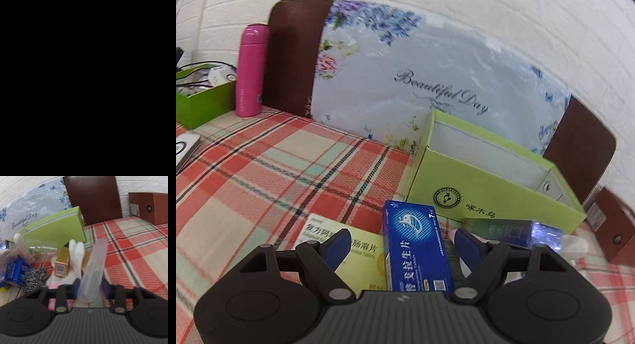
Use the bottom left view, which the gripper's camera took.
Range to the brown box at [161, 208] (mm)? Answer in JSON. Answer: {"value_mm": 241}
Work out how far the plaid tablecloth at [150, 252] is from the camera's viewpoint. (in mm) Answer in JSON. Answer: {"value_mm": 195}
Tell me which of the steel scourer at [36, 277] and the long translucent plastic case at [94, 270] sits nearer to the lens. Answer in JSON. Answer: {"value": "long translucent plastic case"}
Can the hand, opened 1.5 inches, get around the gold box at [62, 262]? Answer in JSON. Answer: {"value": true}
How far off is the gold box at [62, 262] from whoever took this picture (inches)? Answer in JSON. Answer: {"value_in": 7}
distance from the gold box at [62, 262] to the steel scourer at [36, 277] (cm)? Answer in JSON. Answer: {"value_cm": 6}
